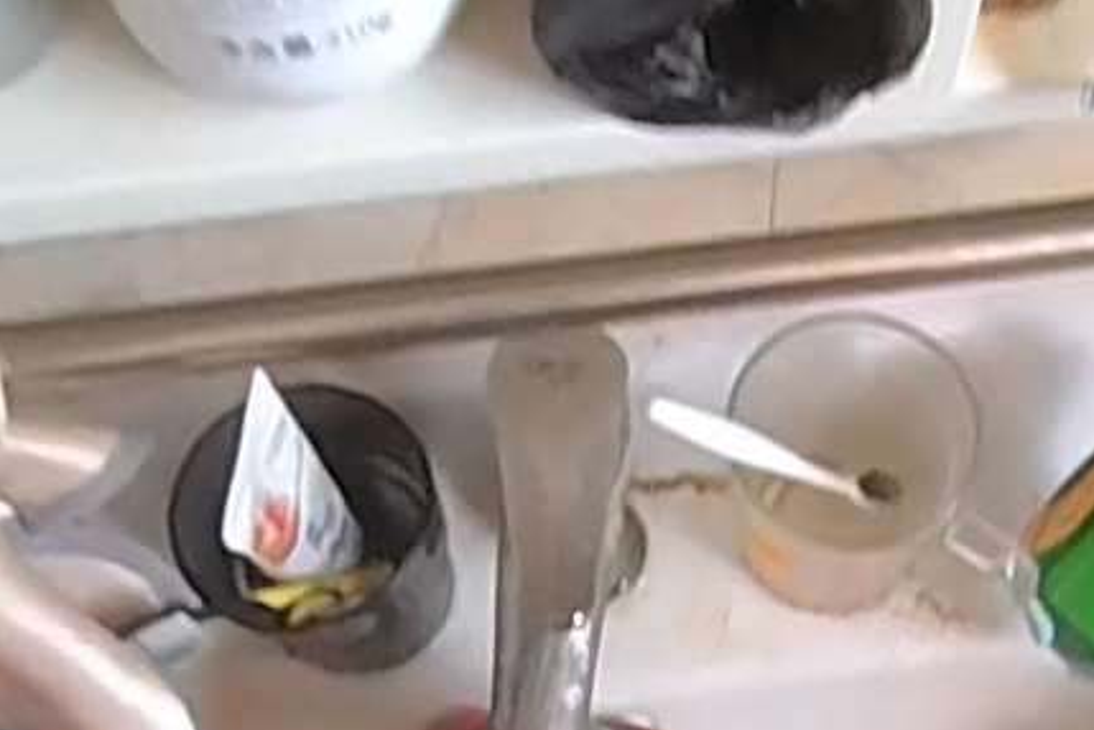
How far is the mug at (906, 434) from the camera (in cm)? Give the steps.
Edge pixels: (853, 309), (853, 615)
Actual size: about 11.5 cm
Size in the image = 615 - 309 = 306 px
Focal length: about 1480 px
Distance = focal length * actual size / size in the image = 1480 * 11.5 / 306 = 55.6 cm
